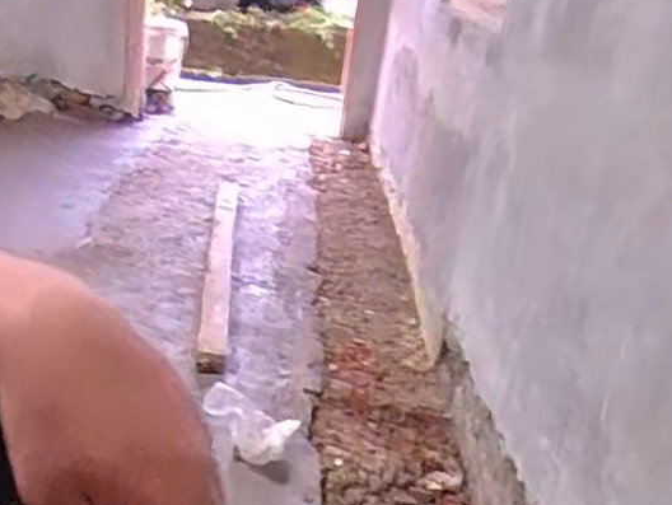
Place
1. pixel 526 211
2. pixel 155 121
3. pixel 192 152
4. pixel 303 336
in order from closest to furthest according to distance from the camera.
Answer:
pixel 526 211, pixel 303 336, pixel 192 152, pixel 155 121

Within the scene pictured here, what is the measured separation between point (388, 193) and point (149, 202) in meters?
0.74

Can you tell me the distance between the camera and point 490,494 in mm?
1164

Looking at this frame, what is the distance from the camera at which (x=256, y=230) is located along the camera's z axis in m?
2.03

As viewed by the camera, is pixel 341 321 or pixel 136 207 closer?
pixel 341 321

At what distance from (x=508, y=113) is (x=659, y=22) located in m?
0.49

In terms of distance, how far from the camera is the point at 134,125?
2.67 meters

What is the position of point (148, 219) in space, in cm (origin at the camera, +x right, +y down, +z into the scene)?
(-52.6, -9.2, 205.6)

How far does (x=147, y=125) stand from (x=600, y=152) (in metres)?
1.93

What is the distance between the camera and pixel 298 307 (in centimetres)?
167.0

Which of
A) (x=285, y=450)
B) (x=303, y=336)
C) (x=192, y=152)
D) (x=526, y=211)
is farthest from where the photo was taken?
(x=192, y=152)

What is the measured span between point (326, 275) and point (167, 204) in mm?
547

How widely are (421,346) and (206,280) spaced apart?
484mm

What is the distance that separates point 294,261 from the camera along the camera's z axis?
1919 millimetres

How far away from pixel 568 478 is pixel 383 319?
820 millimetres

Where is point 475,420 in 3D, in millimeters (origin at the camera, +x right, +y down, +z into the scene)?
(224, 273, 1289)

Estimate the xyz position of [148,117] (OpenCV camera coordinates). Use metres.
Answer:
(-0.722, -0.519, 2.802)

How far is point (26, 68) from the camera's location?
2.62m

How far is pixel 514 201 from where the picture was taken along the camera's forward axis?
4.754ft

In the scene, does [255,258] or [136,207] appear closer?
[255,258]

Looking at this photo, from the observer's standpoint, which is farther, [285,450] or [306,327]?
[306,327]

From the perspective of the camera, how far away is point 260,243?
77.61 inches

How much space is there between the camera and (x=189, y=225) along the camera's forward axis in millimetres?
2016
